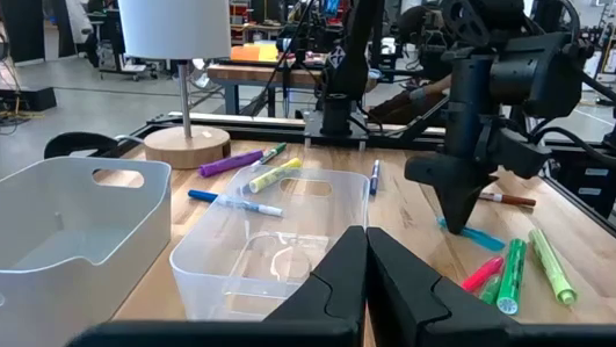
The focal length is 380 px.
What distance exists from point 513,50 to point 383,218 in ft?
0.794

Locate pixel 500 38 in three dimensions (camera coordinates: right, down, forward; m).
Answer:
(0.201, -0.140, 0.379)

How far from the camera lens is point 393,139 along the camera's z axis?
0.745 meters

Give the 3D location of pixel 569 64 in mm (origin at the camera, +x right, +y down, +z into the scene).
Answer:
(238, -100, 325)

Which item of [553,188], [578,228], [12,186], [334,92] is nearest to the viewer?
[12,186]

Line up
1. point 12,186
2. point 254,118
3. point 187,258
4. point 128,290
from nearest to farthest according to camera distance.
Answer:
point 187,258, point 128,290, point 12,186, point 254,118

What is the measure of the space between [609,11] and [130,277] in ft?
16.180

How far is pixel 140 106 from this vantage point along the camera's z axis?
4.099m

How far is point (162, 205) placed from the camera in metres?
0.387

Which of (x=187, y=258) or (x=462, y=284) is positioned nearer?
(x=187, y=258)

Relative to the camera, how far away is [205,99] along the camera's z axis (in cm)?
343.7

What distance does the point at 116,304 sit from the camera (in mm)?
324

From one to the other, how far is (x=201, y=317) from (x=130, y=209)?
0.213m

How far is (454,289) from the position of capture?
0.220ft

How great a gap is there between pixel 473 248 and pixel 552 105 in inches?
6.95

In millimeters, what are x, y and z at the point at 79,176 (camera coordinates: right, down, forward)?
(-246, 4, 422)

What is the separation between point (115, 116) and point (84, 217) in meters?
3.680

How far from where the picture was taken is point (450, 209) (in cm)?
43.3

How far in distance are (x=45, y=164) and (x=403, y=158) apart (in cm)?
53.7

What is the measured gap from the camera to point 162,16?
53.0 centimetres

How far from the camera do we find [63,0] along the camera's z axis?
14.616 feet

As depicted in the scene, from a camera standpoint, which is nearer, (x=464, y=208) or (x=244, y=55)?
(x=464, y=208)

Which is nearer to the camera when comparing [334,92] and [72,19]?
[334,92]
